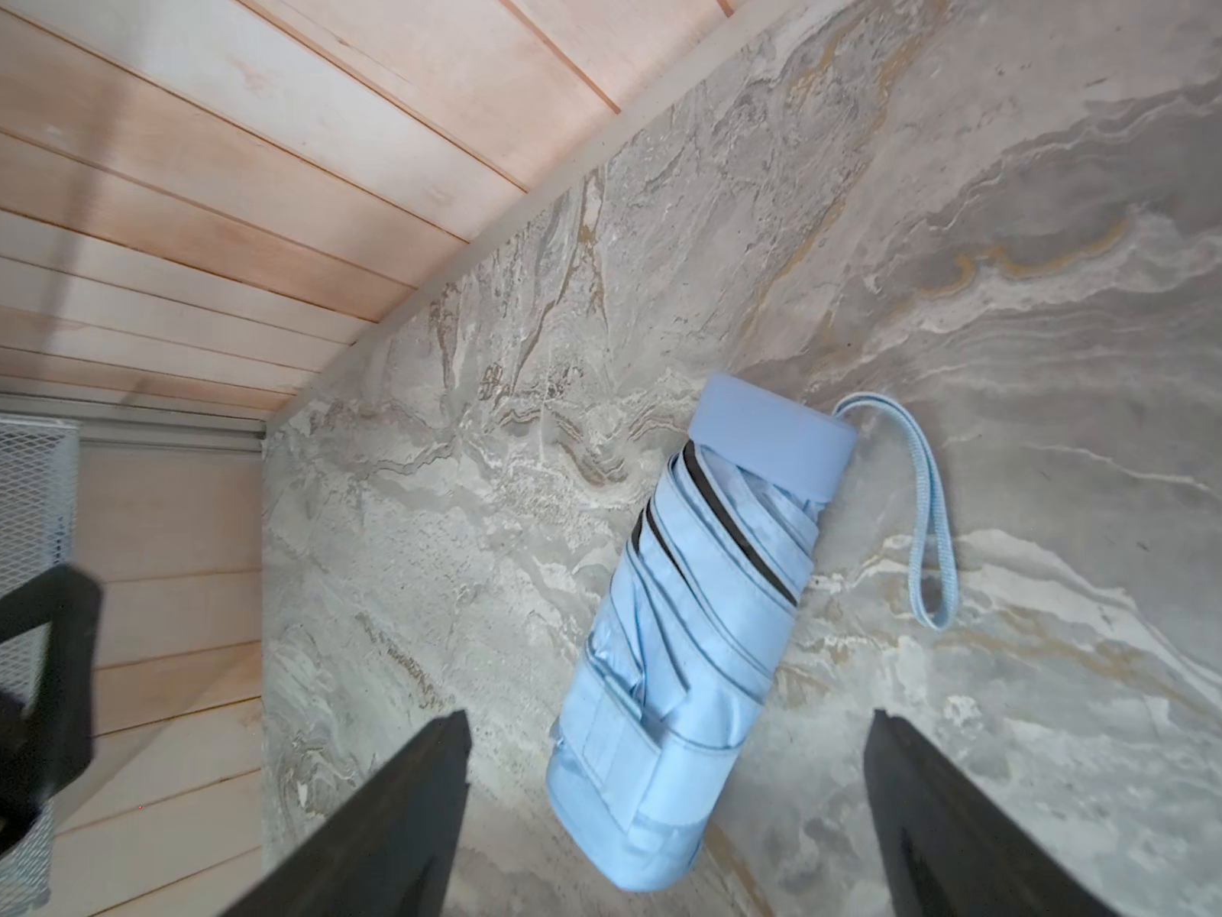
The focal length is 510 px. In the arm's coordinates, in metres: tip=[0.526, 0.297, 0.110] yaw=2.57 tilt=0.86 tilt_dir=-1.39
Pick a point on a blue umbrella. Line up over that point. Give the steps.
Blue umbrella: at (693, 622)
Spot straight below the gripper: (849, 649)
Gap right in the picture ≈ -0.033 m
Gap up in the picture ≈ 0.009 m
Picture right, in the arm's axes = (cos(yaw), sin(yaw)) = (cos(2.57), sin(2.57)) = (-0.841, 0.541)
Picture up, in the arm's axes = (-sin(yaw), cos(yaw)) = (-0.541, -0.841)
Move = gap right · picture right + gap up · picture up = -0.033 · (-0.841, 0.541) + 0.009 · (-0.541, -0.841) = (0.023, -0.025) m
New position = tip + move = (0.526, 0.297) + (0.023, -0.025) = (0.549, 0.272) m
Distance to move = √(0.023² + (-0.025)²) = 0.034 m
Lined up already (within 0.02 m)? 0.034 ≥ 0.02, so no
